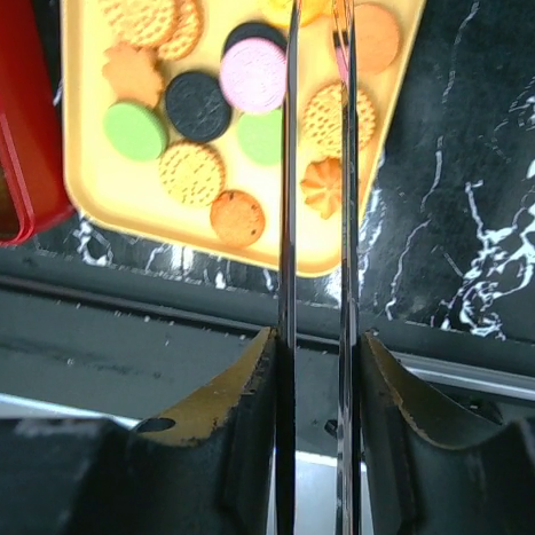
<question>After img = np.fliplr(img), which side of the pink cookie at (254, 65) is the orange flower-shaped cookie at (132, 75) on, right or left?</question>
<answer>right</answer>
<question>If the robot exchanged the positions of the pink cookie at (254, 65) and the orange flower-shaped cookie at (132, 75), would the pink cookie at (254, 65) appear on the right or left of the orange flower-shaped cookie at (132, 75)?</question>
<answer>left</answer>
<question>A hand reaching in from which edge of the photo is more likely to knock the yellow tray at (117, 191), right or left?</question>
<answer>left</answer>
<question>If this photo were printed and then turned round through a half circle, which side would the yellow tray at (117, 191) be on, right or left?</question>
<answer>right</answer>
